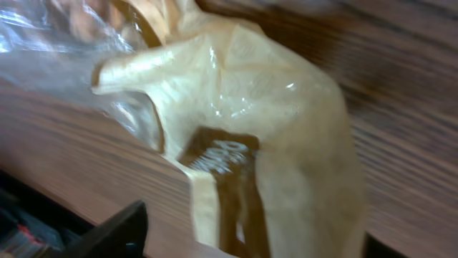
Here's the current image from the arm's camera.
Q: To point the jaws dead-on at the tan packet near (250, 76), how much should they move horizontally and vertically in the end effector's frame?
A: 0.9 centimeters to the right, 5.3 centimeters up
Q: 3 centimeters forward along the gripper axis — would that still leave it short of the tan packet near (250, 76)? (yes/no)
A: no
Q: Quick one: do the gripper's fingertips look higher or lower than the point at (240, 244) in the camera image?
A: higher
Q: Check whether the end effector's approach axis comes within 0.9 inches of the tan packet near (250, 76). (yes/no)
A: no
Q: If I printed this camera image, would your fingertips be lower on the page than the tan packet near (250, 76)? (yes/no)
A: yes
